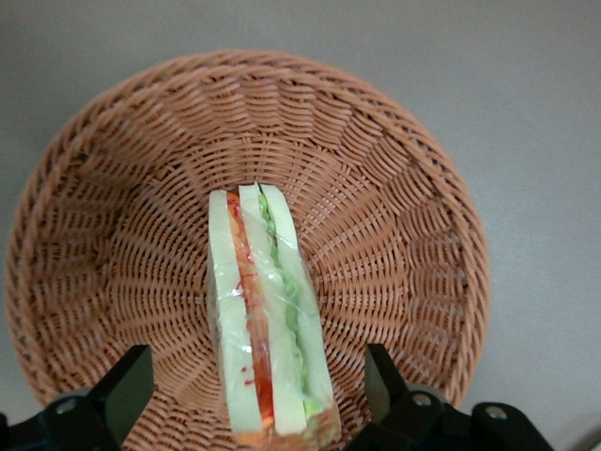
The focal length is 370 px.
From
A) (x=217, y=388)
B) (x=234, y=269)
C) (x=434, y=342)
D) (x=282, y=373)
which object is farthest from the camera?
(x=217, y=388)

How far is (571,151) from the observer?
0.842 ft

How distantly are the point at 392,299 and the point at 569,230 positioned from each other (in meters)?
0.140

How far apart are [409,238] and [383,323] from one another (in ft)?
0.212

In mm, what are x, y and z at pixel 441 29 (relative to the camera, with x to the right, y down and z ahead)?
(95, -137, 247)

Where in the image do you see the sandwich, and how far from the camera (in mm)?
(267, 310), 168 mm

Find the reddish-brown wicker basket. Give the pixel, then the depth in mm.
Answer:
(113, 188), 243 mm

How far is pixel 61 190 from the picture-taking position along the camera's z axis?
8.64 inches

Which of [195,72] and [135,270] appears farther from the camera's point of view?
[135,270]

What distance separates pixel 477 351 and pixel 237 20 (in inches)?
10.55

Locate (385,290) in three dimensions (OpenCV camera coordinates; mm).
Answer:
(59, 43, 259)

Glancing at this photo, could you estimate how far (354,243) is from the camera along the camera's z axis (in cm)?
25.5

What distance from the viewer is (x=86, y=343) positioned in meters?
0.251

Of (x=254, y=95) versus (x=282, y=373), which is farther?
(x=254, y=95)

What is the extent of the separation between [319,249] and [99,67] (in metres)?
0.201

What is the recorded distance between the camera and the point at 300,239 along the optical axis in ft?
0.836

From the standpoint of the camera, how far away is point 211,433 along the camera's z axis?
0.266 m

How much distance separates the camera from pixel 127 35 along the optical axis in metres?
0.251

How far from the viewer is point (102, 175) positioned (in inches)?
9.11
